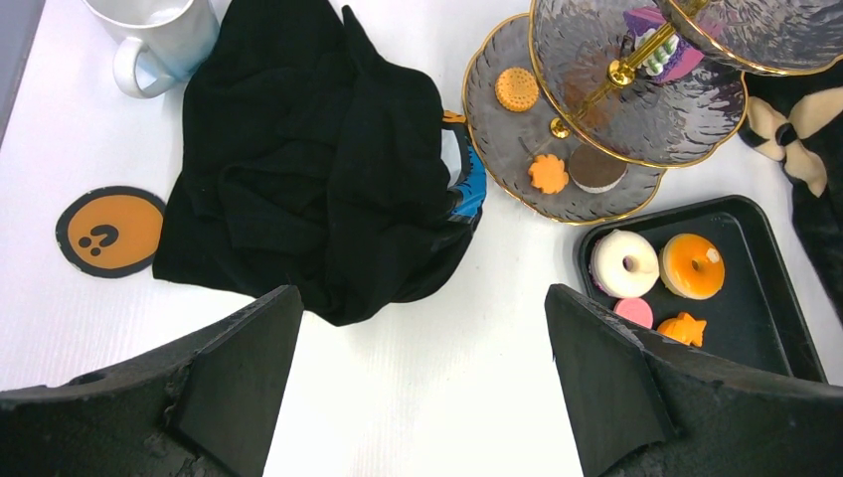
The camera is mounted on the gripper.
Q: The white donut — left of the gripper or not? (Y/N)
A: N.
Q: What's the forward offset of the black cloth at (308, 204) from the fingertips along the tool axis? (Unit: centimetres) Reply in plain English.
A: Approximately 17.3 centimetres.
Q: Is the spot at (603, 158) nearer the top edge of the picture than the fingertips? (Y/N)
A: Y.
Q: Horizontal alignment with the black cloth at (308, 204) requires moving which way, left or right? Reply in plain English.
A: Left!
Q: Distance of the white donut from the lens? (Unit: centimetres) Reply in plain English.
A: It's 42.5 centimetres away.
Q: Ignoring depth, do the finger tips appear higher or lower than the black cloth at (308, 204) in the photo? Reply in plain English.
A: The finger tips are lower in the photo.
